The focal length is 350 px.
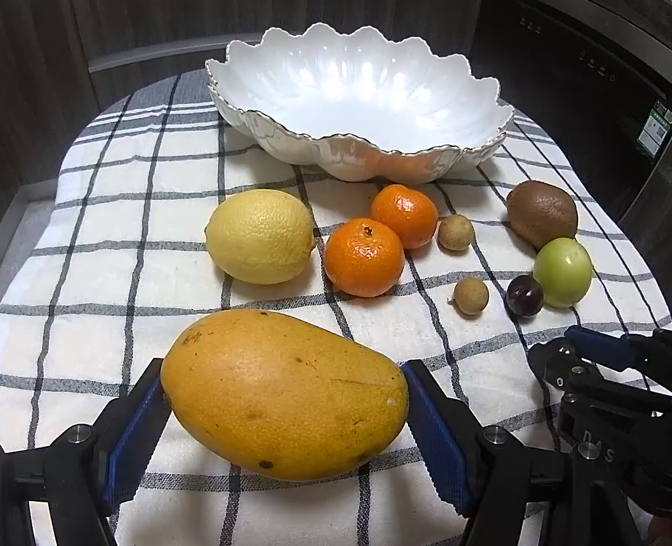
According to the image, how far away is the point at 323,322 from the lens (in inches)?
7.86

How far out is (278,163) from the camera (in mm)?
286

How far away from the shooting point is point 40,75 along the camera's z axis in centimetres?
55.1

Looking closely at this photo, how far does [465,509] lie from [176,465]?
13.4 cm

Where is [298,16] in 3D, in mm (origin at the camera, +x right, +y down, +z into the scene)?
(-66, -598, 666)

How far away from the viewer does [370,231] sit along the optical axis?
0.196 metres

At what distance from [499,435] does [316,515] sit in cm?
10.3

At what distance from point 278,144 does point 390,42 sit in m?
0.265

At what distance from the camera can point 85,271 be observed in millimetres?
197

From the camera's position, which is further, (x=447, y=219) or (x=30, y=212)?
(x=30, y=212)

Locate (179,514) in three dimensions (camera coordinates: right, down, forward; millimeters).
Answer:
(-67, 113, 124)

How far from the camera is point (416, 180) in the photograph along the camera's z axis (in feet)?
0.806

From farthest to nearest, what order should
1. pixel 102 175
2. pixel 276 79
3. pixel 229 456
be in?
pixel 276 79 > pixel 102 175 > pixel 229 456

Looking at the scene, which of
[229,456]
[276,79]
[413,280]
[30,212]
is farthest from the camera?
[30,212]

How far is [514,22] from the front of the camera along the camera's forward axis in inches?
22.56

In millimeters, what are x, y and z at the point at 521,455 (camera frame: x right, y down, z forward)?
(46, 43, 68)

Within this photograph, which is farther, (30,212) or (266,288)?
(30,212)

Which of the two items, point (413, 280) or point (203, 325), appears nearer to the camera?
point (203, 325)

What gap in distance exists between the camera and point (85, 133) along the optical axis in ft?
0.996

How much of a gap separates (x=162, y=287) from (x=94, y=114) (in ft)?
2.779

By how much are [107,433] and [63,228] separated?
23.2 cm

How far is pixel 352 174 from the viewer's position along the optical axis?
23.6 cm

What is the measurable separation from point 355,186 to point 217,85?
0.148 meters
